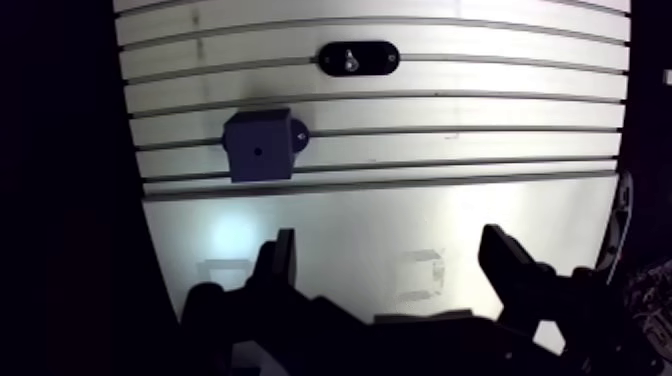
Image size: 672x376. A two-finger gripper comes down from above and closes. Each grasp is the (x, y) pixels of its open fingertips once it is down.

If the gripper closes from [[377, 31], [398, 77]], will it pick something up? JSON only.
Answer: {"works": true}

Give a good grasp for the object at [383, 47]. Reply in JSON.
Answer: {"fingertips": [[367, 32], [375, 83]]}

